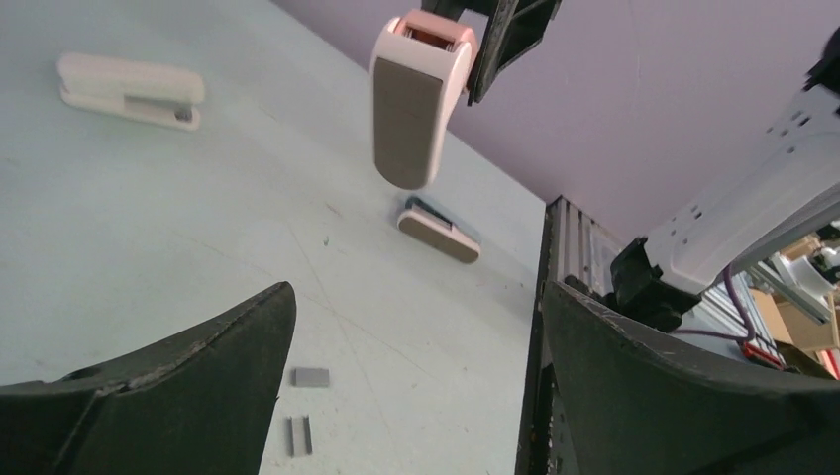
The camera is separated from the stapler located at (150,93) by 37 cm.
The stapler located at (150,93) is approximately 5 cm in width.
